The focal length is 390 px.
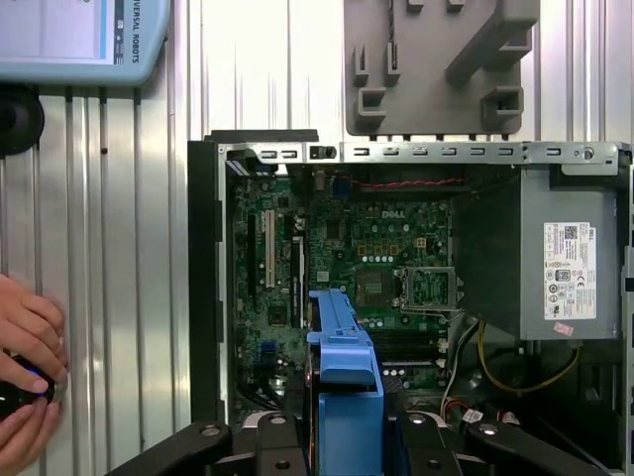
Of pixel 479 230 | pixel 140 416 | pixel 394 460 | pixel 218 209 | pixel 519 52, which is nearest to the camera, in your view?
pixel 394 460

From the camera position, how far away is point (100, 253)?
18.28 inches

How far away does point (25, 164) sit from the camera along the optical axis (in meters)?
0.461

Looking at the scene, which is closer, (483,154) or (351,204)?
(483,154)

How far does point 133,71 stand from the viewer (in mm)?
424

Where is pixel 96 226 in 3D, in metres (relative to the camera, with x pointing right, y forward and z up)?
(-0.259, 0.464, 0.019)

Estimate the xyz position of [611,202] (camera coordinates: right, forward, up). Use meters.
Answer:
(0.238, 0.311, 0.032)

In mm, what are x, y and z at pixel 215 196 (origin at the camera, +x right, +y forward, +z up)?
(-74, 294, 34)

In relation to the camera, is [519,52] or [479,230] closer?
[479,230]

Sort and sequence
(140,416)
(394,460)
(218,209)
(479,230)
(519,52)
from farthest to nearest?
(140,416), (519,52), (479,230), (218,209), (394,460)

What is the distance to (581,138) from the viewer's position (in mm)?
472

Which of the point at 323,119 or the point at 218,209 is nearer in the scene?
the point at 218,209

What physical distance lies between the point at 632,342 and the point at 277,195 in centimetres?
34.9

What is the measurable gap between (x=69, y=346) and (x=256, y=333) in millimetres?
227

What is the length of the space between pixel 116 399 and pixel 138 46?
405 millimetres

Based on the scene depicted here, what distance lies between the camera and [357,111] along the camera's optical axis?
43.4 centimetres

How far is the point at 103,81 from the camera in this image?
0.430 m

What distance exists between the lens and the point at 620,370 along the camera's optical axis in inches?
12.28

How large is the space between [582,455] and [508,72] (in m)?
0.407

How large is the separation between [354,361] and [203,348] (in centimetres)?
19.0

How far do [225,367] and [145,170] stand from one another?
0.280 m

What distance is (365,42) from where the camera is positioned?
45.7 centimetres

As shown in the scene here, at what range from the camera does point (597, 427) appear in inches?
13.32
